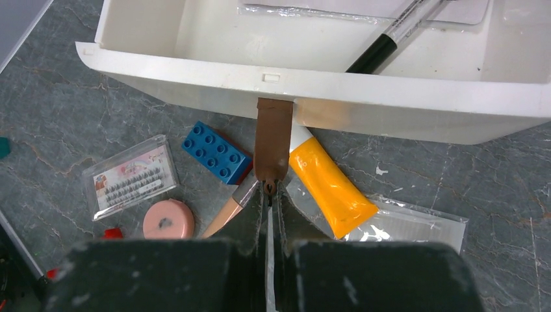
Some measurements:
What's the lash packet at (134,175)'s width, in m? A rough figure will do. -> Just about 0.06 meters.
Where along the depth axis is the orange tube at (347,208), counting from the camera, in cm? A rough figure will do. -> 25 centimeters.
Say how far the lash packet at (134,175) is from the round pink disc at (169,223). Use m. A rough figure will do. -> Straight line: 0.08 meters.
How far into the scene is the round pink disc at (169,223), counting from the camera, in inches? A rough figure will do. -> Approximately 12 inches.
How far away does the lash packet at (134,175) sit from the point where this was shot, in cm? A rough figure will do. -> Its depth is about 33 centimeters.
